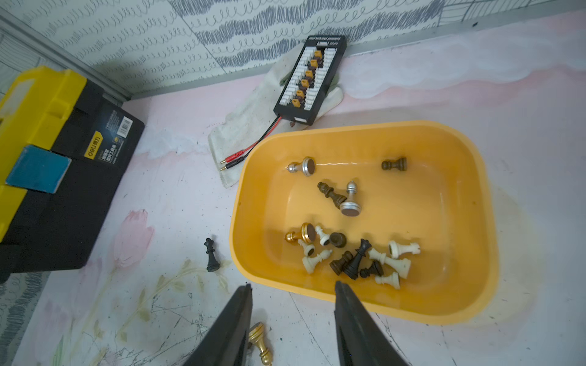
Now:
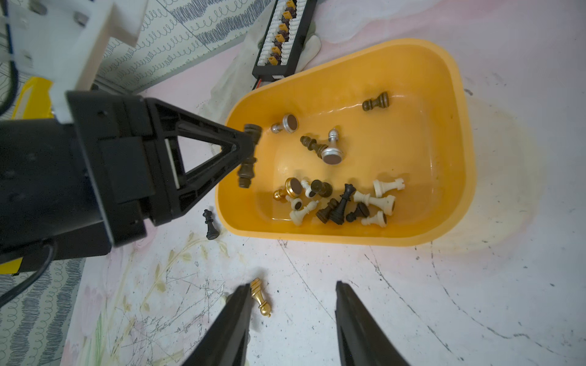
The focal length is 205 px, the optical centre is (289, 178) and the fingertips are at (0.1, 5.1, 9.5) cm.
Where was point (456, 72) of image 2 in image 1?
[481, 164]
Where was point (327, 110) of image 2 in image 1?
[346, 162]
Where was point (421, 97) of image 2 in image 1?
[439, 169]
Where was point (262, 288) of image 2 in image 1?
[265, 334]
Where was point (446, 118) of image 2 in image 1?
[464, 199]
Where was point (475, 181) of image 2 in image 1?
[497, 273]
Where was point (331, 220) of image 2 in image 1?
[345, 273]
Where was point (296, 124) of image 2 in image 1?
[314, 168]
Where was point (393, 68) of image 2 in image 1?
[416, 141]
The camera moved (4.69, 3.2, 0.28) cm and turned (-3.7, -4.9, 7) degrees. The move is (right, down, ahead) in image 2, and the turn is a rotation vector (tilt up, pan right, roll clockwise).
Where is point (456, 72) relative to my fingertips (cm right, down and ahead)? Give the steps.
Same point in image 1: (481, 164)
Lens distortion: small
With the camera's turn undone = (481, 164) rotated by (3.7, 4.9, -7) degrees = (515, 122)
Disparity in x = 515 − 456 = 59 px
Pixels from centre = 515 − 289 = 226 px
Depth = (focal length × move right − pixels from centre × move ahead) / disparity = (205 × 4.69 − 226 × 0.28) / 59 = (961.45 − 63.28) / 59 = 898.17 / 59 = 15.2 cm
Right of the camera ≈ 12.4 cm
Down from the camera ≈ -7.4 cm
From the fingertips = (right, down, depth) − fingertips = (12.4, -7.4, 15.2) − (0.1, 5.1, 9.5) = (12.3, -12.5, 5.7) cm
Between the fingers? no
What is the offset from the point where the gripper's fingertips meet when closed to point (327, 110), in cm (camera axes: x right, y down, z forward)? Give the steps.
Same point in image 1: (346, 162)
Lens distortion: small
With the camera's turn undone = (346, 162) rotated by (3.7, 4.9, -7) degrees = (363, 140)
Disparity in x = 363 − 327 = 36 px
Pixels from centre = 363 − 289 = 74 px
Depth = (focal length × move right − pixels from centre × move ahead) / disparity = (205 × 4.69 − 74 × 0.28) / 36 = (961.45 − 20.72) / 36 = 940.73 / 36 = 26.1 cm
Right of the camera ≈ 4.8 cm
Down from the camera ≈ -8.1 cm
From the fingertips = (right, down, depth) − fingertips = (4.8, -8.1, 26.1) − (0.1, 5.1, 9.5) = (4.7, -13.2, 16.6) cm
Between the fingers? no
